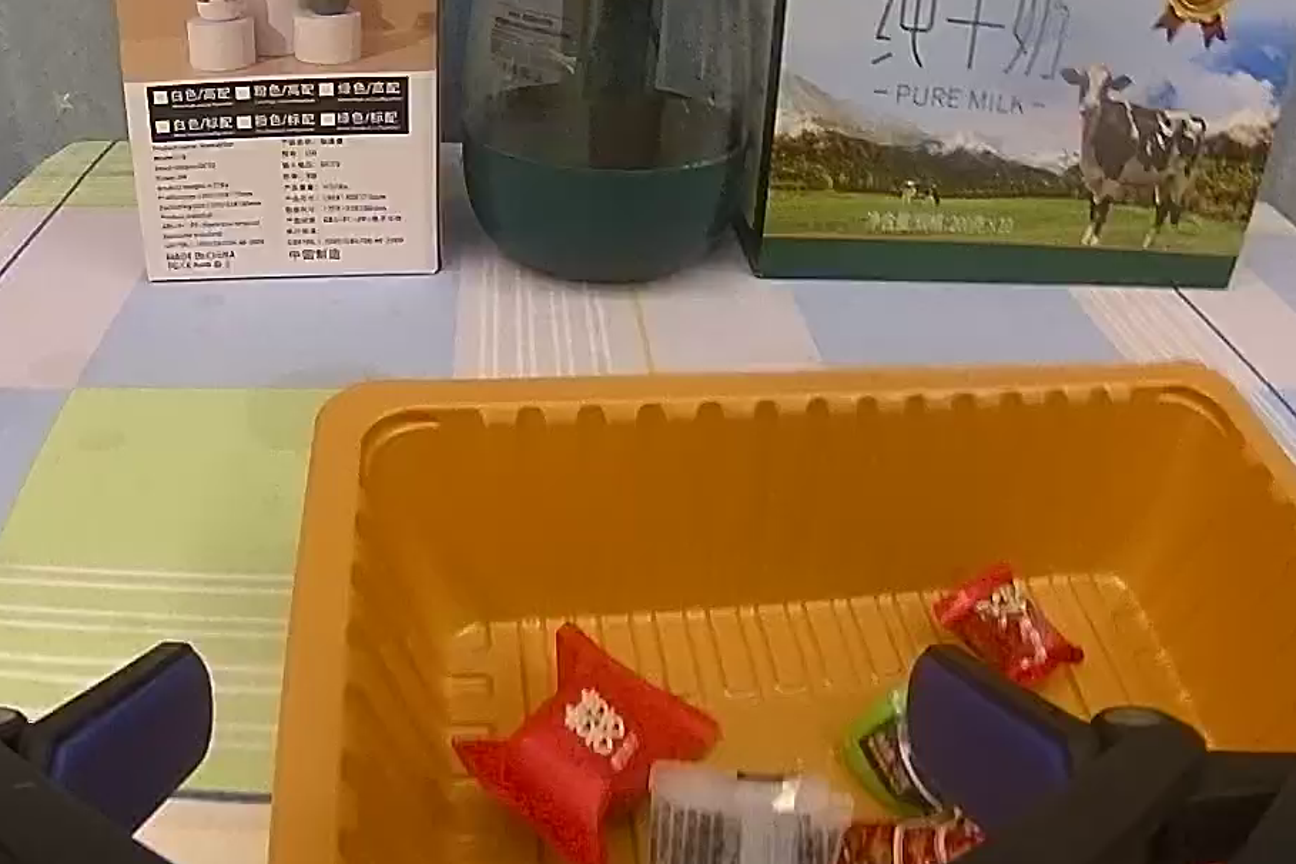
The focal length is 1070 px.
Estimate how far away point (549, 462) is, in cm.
27.8
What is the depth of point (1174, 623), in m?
0.28
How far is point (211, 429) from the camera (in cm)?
37.0
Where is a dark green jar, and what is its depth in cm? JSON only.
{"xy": [608, 29], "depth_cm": 40.7}
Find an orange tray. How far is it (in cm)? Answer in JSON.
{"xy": [759, 538], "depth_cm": 29.5}
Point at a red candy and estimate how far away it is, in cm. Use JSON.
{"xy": [585, 750], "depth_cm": 23.1}
